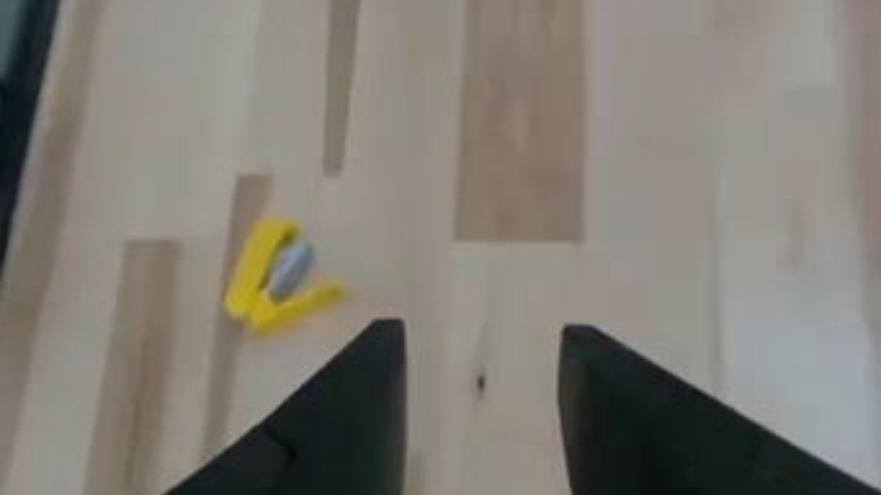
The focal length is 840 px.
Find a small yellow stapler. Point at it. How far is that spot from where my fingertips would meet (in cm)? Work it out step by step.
Where the fingertips would meet: pixel (486, 356), depth ≈ 10.9 cm
Small yellow stapler: pixel (264, 300), depth ≈ 29.9 cm
Ahead = object depth - fingertip depth = 29.9 - 10.9 = 19.0 cm
Right of the fingertips ≈ -6.0 cm
Down from the fingertips ≈ 1.2 cm
Distance = √(ahead² + right² + down²) = √(19.0² + (-6.0)² + 1.2²) = 20.0 cm
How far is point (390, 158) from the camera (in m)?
0.32
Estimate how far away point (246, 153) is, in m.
0.34
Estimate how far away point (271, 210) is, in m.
0.33
